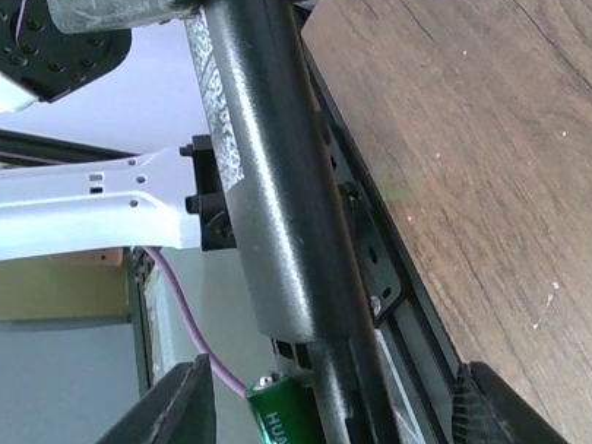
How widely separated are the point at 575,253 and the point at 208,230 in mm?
240

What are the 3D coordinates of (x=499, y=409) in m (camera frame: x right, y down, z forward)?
(0.026, 0.024, 0.072)

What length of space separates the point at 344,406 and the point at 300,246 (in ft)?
0.087

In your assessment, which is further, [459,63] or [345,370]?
[459,63]

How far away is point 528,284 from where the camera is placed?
346mm

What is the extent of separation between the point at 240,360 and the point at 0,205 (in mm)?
348

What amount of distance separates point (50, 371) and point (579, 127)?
3385 millimetres

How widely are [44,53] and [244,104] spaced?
0.197 meters

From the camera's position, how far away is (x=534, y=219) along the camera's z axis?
0.347 meters

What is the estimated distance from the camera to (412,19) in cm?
46.9

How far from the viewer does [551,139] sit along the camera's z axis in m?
0.341

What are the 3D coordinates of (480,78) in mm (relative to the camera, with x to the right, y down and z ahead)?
(134, -104, 398)

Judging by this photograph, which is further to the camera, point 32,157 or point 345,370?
point 32,157

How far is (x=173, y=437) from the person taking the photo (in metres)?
0.075

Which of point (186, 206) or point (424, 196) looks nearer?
point (186, 206)

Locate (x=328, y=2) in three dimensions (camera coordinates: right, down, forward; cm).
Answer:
(3.4, -23.3, 59.1)

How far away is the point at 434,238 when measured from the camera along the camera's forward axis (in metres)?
0.420

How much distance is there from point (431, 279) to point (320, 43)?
0.991ft

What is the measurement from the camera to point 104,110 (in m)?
0.730

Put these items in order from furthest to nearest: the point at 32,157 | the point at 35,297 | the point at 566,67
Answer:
the point at 35,297 → the point at 32,157 → the point at 566,67

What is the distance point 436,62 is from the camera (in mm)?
438

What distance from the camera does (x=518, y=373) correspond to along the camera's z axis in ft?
1.136

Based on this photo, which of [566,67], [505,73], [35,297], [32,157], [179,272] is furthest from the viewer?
[35,297]
